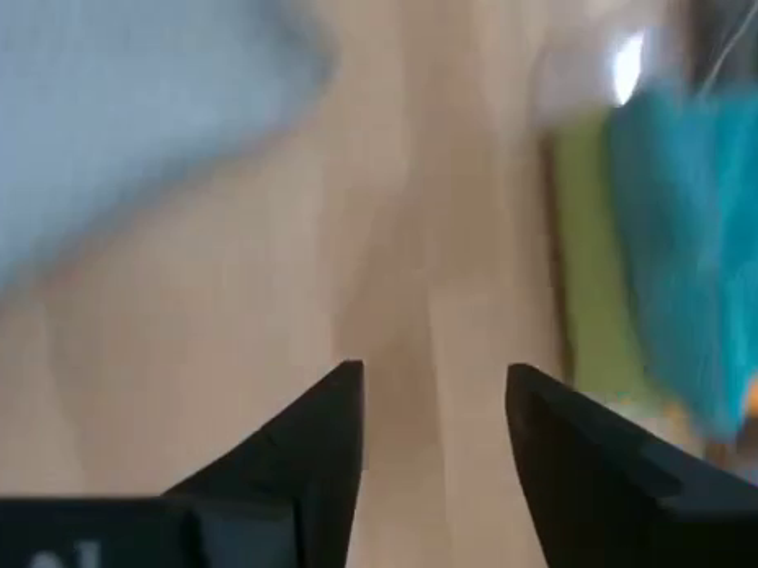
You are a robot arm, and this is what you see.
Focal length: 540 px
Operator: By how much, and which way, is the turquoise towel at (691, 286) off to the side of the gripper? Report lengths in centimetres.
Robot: Right by 11.3 centimetres
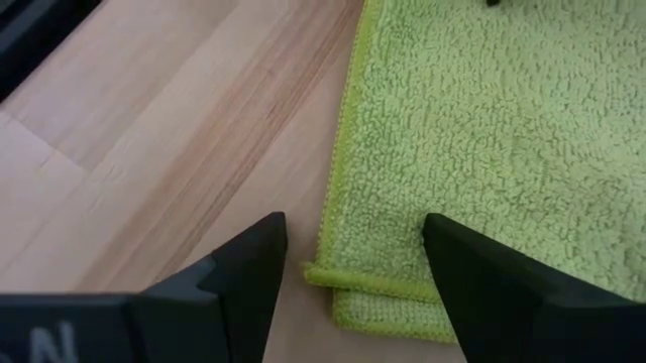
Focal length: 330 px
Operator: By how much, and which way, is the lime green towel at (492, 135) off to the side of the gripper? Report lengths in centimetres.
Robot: Right by 4.7 centimetres
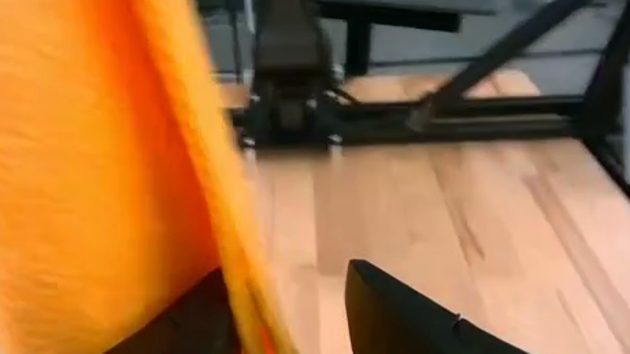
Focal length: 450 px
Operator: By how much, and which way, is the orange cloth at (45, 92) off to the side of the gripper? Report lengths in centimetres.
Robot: Left by 4.7 centimetres
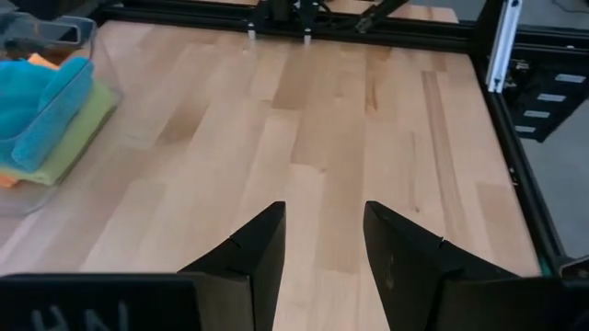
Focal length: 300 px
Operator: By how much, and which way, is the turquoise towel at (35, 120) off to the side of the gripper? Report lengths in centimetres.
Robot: Left by 29.3 centimetres
